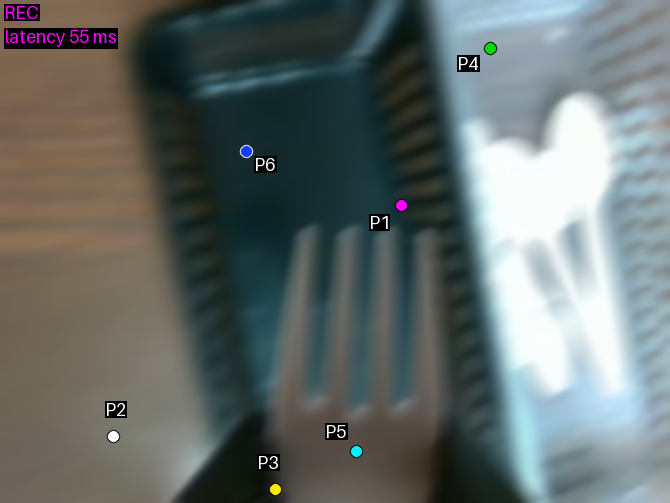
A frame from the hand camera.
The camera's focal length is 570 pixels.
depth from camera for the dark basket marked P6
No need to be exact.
31 centimeters.
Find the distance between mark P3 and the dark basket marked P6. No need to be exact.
25 centimeters.
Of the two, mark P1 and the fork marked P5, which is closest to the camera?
The fork marked P5.
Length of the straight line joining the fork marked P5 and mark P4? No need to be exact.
30 centimeters.
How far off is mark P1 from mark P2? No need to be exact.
20 centimeters.
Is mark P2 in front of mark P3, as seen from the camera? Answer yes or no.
No.
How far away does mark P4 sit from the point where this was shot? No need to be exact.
33 centimeters.
